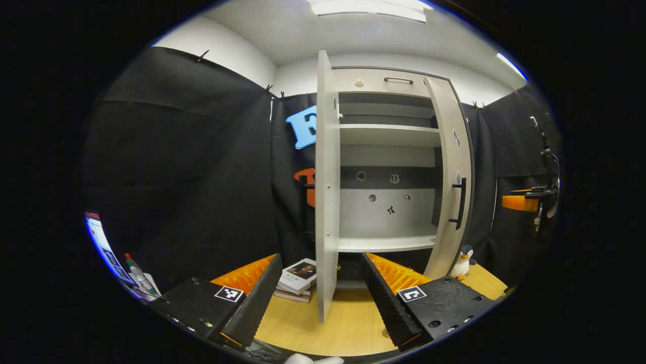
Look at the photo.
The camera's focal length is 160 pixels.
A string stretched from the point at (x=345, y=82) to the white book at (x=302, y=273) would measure 89 cm.
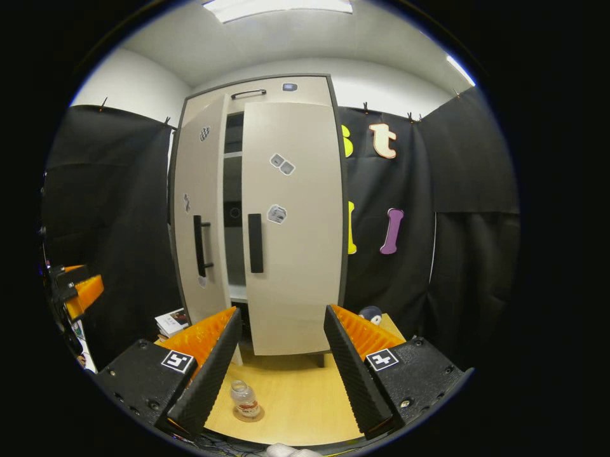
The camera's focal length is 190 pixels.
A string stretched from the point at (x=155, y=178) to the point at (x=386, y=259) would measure 146 cm.
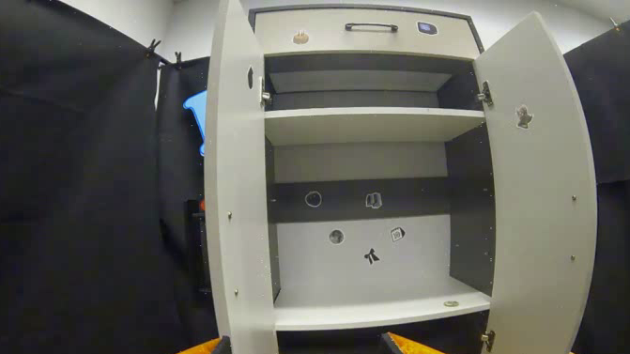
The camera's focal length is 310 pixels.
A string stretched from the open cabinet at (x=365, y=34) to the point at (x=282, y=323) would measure 65 cm.
